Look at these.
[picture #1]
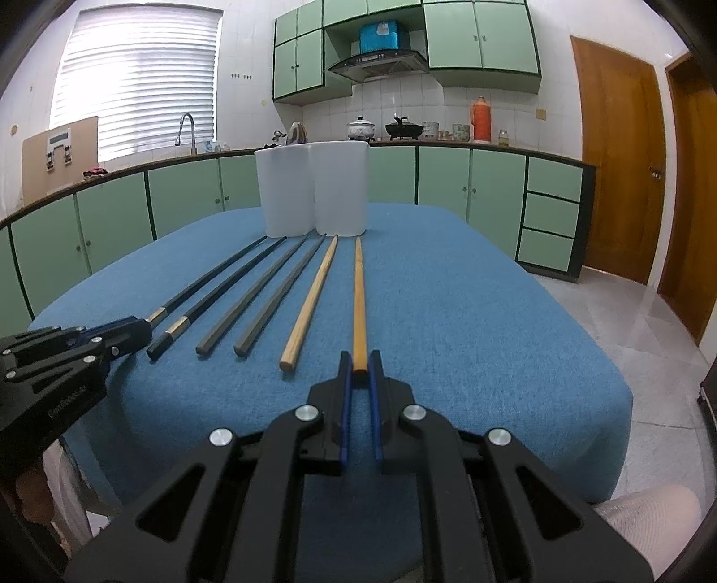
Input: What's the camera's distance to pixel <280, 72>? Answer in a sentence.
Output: Seen from the camera, pixel <280, 72> lies at a depth of 1.92 m.
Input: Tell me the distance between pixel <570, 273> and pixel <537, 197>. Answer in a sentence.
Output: The vector from pixel <570, 273> to pixel <537, 197> has a length of 0.53 m.
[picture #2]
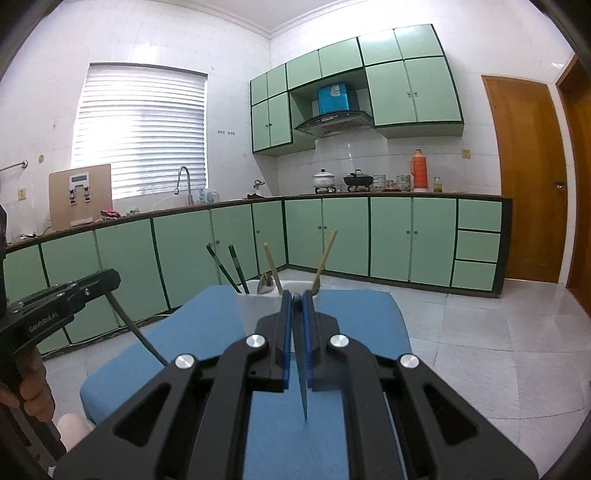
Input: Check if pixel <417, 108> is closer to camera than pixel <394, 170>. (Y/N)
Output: Y
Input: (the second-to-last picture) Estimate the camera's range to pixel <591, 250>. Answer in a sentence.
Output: The camera is separated from pixel <591, 250> by 1.62 m.
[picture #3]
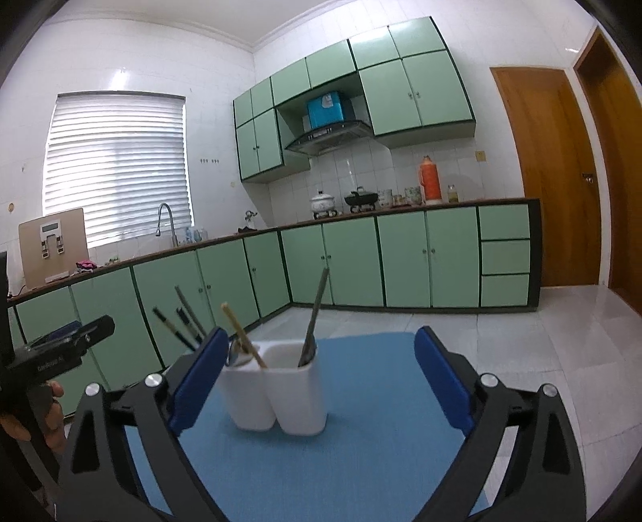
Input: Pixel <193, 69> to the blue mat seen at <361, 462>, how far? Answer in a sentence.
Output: The segment joining pixel <193, 69> and the blue mat seen at <361, 462> has a length of 3.24 m.
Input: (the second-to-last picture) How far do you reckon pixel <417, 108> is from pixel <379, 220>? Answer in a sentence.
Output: The distance of pixel <417, 108> from pixel <379, 220> is about 1.01 m.
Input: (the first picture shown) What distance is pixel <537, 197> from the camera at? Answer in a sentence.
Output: As far as I can tell, pixel <537, 197> is 1.34 m from the camera.
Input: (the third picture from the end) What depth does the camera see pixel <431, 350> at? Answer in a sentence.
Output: From the lens, pixel <431, 350> is about 0.14 m away.
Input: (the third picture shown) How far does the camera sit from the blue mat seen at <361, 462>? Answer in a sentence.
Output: As far as I can tell, the blue mat seen at <361, 462> is 0.22 m from the camera.
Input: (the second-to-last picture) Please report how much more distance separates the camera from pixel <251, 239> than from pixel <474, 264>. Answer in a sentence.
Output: The range offset of pixel <251, 239> beyond pixel <474, 264> is 0.74 m.
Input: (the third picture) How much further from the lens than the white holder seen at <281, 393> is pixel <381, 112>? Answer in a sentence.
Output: From the camera, pixel <381, 112> is more distant than the white holder seen at <281, 393> by 1.31 m.
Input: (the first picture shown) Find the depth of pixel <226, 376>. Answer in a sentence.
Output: Looking through the camera, pixel <226, 376> is about 0.12 m away.
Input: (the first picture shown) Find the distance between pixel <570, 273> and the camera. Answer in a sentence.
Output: The distance from the camera to pixel <570, 273> is 1.39 m.
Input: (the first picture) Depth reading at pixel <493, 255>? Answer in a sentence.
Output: The estimated depth of pixel <493, 255> from the camera is 0.28 m.
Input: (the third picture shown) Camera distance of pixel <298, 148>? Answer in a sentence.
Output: Pixel <298, 148> appears at a camera distance of 2.12 m.
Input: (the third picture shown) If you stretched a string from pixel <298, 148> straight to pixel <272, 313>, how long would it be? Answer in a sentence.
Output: A straight line from pixel <298, 148> to pixel <272, 313> would be 1.52 m long.
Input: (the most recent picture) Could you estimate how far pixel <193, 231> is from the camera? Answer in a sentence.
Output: The range from the camera to pixel <193, 231> is 2.02 m.
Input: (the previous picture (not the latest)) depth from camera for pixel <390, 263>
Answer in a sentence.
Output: The distance from the camera to pixel <390, 263> is 1.76 m.
